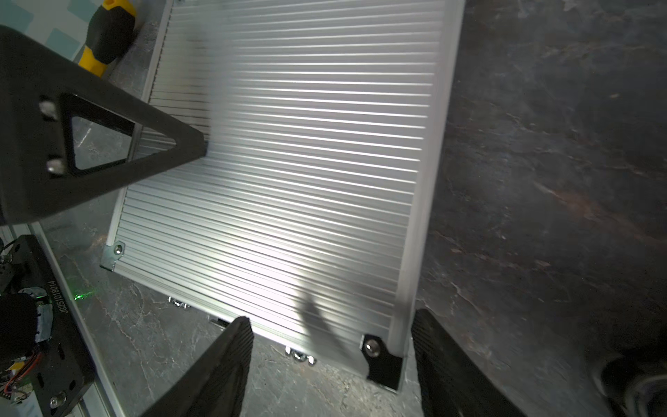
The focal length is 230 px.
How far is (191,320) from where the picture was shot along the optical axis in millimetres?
209

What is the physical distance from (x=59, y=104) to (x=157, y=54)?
0.10 meters

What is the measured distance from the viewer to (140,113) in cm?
12.0

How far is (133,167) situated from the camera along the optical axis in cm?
12.0

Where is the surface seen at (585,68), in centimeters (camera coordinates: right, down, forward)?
(16.2, -7.9, 14.7)

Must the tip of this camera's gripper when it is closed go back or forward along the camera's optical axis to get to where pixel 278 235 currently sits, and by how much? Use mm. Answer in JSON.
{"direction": "forward", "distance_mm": 29}

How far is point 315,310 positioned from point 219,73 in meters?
0.15

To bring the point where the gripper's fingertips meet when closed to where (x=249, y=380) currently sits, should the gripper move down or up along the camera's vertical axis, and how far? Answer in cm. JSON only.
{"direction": "down", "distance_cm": 8.2}

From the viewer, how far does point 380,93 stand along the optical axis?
4.65 inches

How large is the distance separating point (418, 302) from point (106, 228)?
319mm

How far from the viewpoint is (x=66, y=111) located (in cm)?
10.1

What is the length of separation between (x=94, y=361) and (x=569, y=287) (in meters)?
0.41

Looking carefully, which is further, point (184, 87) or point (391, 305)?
point (184, 87)

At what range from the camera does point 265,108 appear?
138 mm

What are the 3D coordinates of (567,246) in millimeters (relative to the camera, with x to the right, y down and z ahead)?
(143, 25, 139)

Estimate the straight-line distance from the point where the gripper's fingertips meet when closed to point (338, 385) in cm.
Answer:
10.2

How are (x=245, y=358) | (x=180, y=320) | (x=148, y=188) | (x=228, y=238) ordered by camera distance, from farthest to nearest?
(x=180, y=320), (x=148, y=188), (x=228, y=238), (x=245, y=358)

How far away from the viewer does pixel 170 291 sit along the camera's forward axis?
14.0cm

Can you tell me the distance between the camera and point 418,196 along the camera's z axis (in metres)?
0.11

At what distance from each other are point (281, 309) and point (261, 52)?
0.14m

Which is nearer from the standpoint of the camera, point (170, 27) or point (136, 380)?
point (170, 27)

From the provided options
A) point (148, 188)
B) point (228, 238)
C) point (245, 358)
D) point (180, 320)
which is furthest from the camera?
point (180, 320)

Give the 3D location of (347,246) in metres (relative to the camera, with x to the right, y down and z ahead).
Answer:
(0.009, 0.020, 0.112)

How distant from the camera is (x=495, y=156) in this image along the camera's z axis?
0.510 ft

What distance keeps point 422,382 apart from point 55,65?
7.13 inches

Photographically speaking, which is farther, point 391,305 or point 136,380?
point 136,380

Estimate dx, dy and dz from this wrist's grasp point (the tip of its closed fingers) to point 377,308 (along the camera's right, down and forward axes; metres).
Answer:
(0.021, -0.006, 0.009)
